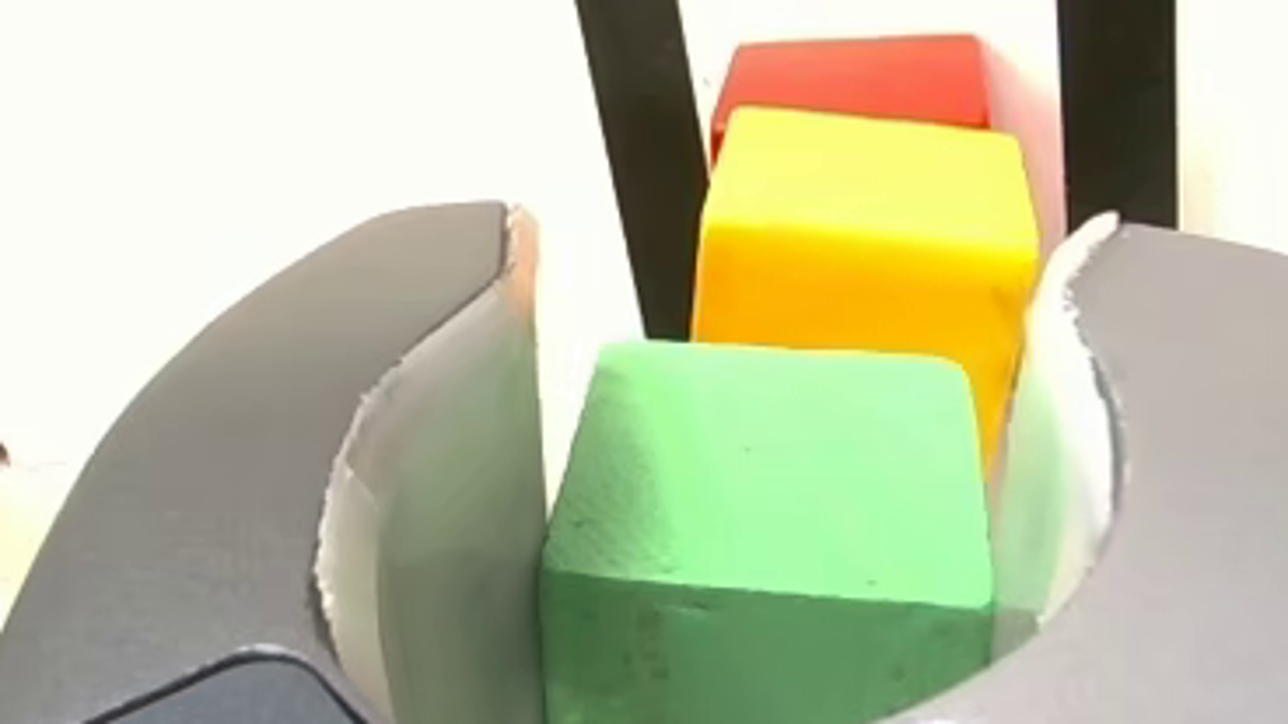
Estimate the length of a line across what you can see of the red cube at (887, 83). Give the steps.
True size ≈ 4.2 cm
Edge pixels: (720, 101), (985, 73)
Size in the image = √((985 - 720)² + (101 - 73)²) = 266 px
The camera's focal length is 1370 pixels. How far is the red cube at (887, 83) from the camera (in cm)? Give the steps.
Depth = focal length · true size / size in the image = 1370 · 4.2 / 266 = 21.6 cm
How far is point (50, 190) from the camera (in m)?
0.288
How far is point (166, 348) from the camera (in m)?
0.301
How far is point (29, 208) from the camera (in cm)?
29.1
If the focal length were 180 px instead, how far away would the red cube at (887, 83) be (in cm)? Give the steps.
Depth = focal length · true size / size in the image = 180 · 4.2 / 266 = 2.8 cm
